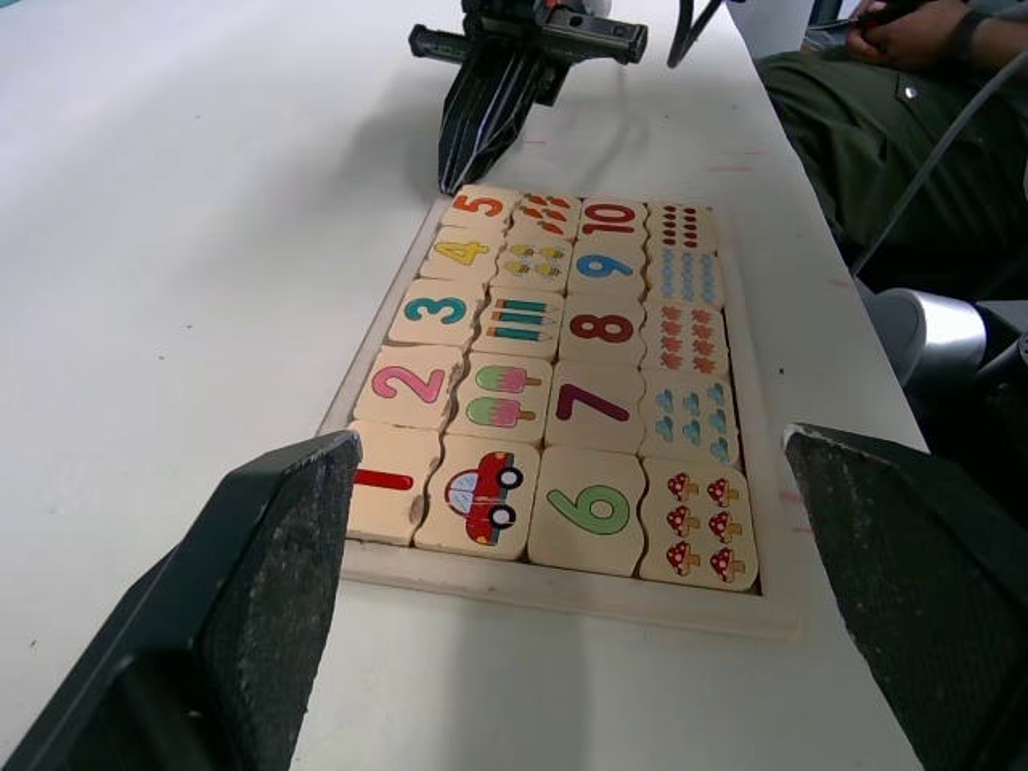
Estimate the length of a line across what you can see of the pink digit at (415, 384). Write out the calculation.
Real span ≈ 2.3 cm
Opposite edges: (371, 381), (442, 386)
Span in pixels = √((442 - 371)² + (386 - 381)²) = 71 px
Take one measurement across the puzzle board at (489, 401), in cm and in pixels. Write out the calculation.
Real span ≈ 13.0 cm
Opposite edges: (339, 390), (762, 422)
Span in pixels = √((762 - 339)² + (422 - 390)²) = 424 px
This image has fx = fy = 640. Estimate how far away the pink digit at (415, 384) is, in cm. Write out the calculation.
Depth = focal length · real span / span in pixels = 640 · 2.3 / 71 = 20.7 cm
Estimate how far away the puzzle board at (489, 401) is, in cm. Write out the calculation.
Depth = focal length · real span / span in pixels = 640 · 13.0 / 424 = 19.6 cm
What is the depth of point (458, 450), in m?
0.180
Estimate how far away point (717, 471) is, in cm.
17.7
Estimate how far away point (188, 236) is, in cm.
26.4
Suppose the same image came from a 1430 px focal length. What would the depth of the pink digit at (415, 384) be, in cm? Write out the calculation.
Depth = focal length · real span / span in pixels = 1430 · 2.3 / 71 = 46.3 cm
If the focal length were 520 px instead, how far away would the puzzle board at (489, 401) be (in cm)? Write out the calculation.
Depth = focal length · real span / span in pixels = 520 · 13.0 / 424 = 15.9 cm
